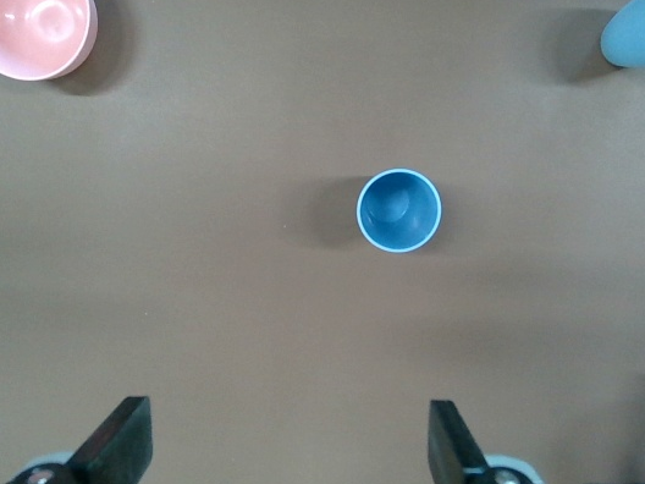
Before grasping, in my camera's picture, do I need to go up or down to point straight at the blue cup at <400, 203>?
Answer:
up
Which way must you shift to be aligned with the blue cup at <400, 203>: left or right?
Answer:
right
